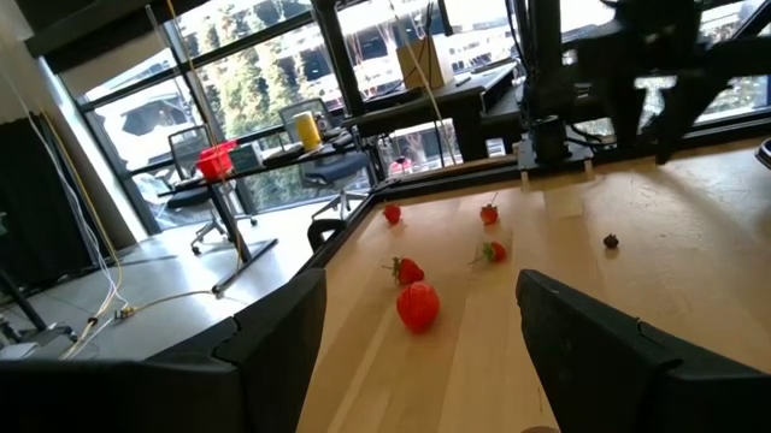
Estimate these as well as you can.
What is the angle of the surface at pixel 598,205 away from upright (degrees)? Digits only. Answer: 90
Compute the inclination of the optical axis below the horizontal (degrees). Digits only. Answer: 20
